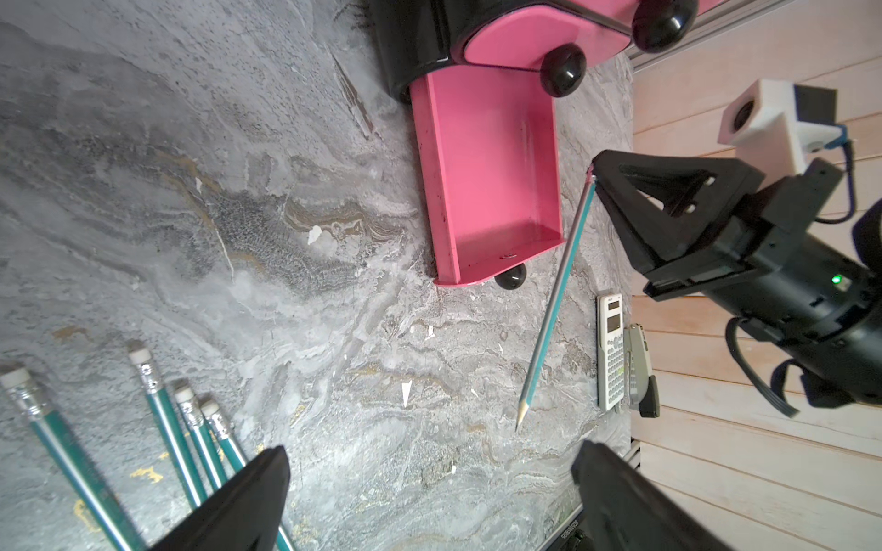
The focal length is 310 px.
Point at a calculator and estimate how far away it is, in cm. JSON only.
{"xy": [610, 353], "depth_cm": 48.7}
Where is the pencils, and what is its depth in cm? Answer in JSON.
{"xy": [171, 429], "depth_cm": 14.6}
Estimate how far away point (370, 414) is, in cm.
22.1
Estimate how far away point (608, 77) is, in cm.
52.0
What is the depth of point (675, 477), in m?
0.591
